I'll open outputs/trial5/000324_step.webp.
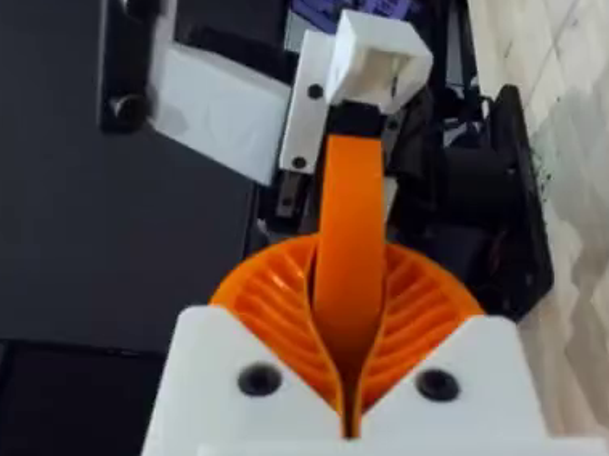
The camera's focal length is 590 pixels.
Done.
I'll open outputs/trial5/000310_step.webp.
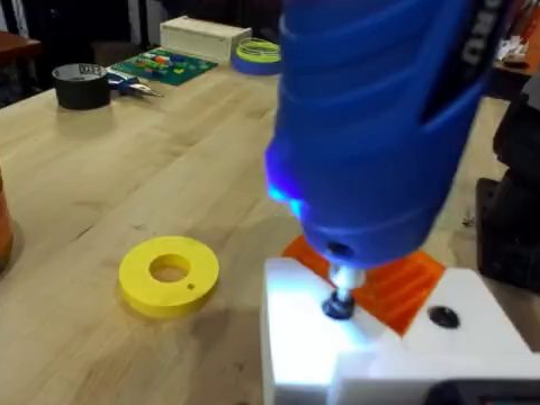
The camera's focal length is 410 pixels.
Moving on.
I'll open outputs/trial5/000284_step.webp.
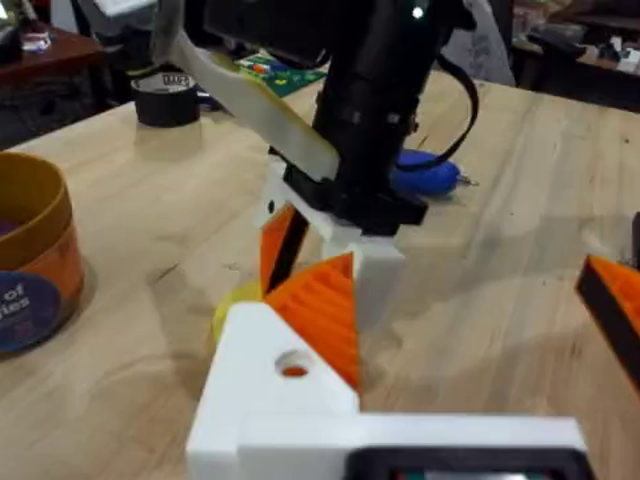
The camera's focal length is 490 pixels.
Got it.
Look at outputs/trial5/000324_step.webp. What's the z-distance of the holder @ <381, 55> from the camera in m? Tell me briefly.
About 0.25 meters.
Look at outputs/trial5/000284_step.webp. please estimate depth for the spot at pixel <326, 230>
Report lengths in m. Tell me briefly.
It's 0.26 meters away.
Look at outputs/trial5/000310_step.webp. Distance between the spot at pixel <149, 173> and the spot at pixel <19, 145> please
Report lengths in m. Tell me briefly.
Roughly 0.19 meters in a straight line.
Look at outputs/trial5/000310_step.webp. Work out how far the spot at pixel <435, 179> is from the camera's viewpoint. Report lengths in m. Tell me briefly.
Roughly 0.11 meters from the viewpoint.
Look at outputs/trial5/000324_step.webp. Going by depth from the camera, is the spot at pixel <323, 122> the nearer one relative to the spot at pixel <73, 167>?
Yes.
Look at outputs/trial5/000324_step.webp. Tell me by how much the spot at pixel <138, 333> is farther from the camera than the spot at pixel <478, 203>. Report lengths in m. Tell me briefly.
It's 1.70 meters deeper.
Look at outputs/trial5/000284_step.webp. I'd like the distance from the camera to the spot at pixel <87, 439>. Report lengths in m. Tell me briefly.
I'd estimate 0.31 meters.
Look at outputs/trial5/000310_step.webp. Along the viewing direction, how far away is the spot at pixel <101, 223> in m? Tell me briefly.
Maybe 0.43 meters.
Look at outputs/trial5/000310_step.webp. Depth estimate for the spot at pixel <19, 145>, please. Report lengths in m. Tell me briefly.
It's 0.54 meters away.
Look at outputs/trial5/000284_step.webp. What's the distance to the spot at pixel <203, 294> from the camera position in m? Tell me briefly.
About 0.42 meters from the camera.
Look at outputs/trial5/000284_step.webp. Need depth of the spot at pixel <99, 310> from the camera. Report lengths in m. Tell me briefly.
The camera is 0.40 meters from the spot at pixel <99, 310>.
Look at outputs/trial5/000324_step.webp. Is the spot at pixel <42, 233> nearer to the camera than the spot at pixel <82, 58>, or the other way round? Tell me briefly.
The spot at pixel <42, 233> is the nearer one.
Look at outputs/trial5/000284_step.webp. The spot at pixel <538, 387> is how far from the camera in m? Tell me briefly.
The spot at pixel <538, 387> sits about 0.34 meters away.
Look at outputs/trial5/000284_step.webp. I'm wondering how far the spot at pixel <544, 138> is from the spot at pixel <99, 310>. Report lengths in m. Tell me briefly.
~0.64 meters
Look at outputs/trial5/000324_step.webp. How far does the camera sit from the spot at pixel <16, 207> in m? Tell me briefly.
It's about 2.33 meters away.
